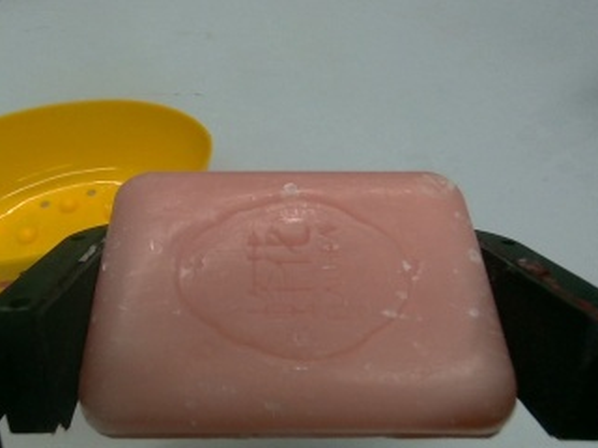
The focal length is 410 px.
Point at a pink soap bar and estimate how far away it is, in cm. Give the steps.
Location: (296, 318)
Edges: (94, 304), (492, 304)
Apparent size = 492 − 94 = 398 px
Physical size ≈ 7.2 cm
Distance = focal length × physical size / apparent size = 410 × 7.2 / 398 = 7.4 cm
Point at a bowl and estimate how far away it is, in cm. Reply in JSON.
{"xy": [12, 182], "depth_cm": 17.5}
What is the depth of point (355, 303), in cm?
7.1
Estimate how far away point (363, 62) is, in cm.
28.9
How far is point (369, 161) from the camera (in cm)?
23.4
